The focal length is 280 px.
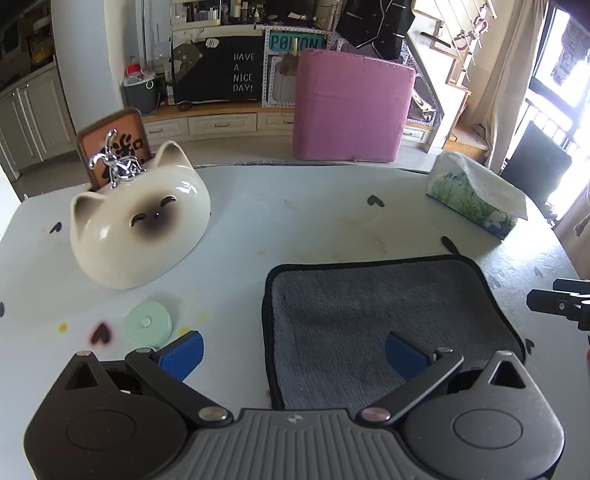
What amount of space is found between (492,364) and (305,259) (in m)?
0.254

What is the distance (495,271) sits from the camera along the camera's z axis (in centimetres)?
34.5

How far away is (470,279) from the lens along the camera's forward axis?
305mm

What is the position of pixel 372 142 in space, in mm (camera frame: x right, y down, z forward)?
(512, -830, 1620)

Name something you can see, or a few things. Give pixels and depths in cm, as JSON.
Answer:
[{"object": "pink chair", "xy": [350, 107], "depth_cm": 141.5}, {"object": "table", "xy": [295, 207], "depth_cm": 36.7}, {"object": "mint round disc", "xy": [148, 325], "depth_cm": 24.1}, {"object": "grey towel", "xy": [369, 314], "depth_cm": 27.2}, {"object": "cream cat-shaped ceramic holder", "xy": [140, 222], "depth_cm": 22.4}]

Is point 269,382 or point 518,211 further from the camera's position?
point 518,211

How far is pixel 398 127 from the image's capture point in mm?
1576

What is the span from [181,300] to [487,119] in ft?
9.944

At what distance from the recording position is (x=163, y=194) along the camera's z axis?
0.775ft

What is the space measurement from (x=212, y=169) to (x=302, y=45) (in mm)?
1473

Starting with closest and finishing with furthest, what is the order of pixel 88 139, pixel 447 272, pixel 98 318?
pixel 88 139 → pixel 98 318 → pixel 447 272

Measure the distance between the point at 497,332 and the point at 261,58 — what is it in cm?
180.7

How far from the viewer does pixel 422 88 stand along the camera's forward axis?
1524 mm

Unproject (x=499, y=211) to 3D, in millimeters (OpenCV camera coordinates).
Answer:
(341, -95, 355)

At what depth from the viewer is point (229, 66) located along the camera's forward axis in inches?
53.65

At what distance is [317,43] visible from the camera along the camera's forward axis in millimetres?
1255

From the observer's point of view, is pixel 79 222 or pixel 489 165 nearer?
pixel 79 222

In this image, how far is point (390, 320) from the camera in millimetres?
271
